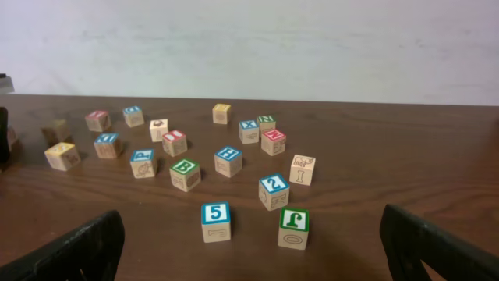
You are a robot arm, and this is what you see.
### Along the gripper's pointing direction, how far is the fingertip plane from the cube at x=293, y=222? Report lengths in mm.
134 millimetres.

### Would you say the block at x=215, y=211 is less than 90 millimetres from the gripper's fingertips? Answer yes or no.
No.

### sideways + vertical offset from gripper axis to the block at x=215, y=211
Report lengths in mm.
35 millimetres left and 116 millimetres down.

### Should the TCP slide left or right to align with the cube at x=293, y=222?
Right.

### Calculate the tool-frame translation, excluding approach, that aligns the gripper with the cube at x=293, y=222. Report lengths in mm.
48 millimetres right and 118 millimetres down.

